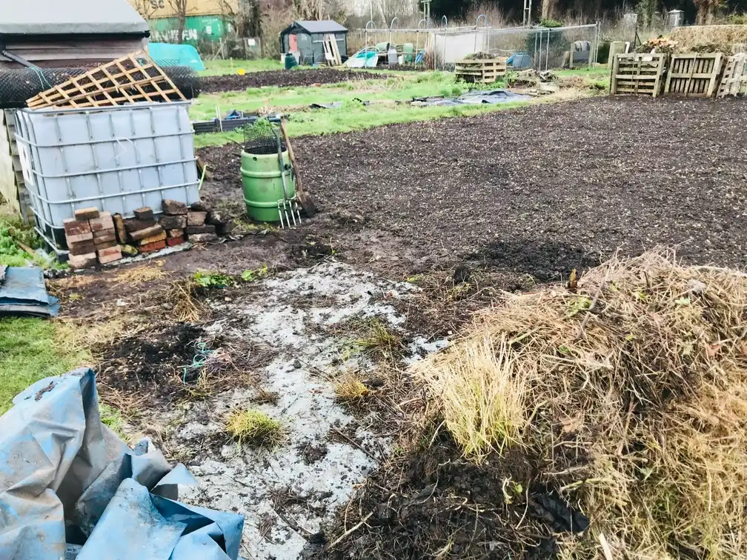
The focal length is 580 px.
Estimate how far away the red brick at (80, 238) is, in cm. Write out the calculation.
Endpoints: (66, 240), (93, 236)
Actual span ≈ 29.0 cm
Span in pixels = √((93 − 66)² + (240 − 236)²) = 27 px
Depth = focal length × actual span / span in pixels = 580 × 29.0 / 27 = 623.0 cm
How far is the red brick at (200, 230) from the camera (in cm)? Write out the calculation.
Endpoints: (186, 230), (215, 228)
Actual span ≈ 34.6 cm
Span in pixels = √((215 − 186)² + (230 − 228)²) = 29 px
Depth = focal length × actual span / span in pixels = 580 × 34.6 / 29 = 692.0 cm
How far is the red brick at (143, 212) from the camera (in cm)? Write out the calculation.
Endpoints: (134, 214), (153, 212)
Actual span ≈ 22.2 cm
Span in pixels = √((153 − 134)² + (214 − 212)²) = 19 px
Depth = focal length × actual span / span in pixels = 580 × 22.2 / 19 = 677.7 cm
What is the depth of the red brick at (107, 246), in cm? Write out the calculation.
Endpoints: (95, 246), (118, 244)
Actual span ≈ 25.6 cm
Span in pixels = √((118 − 95)² + (246 − 244)²) = 23 px
Depth = focal length × actual span / span in pixels = 580 × 25.6 / 23 = 645.6 cm
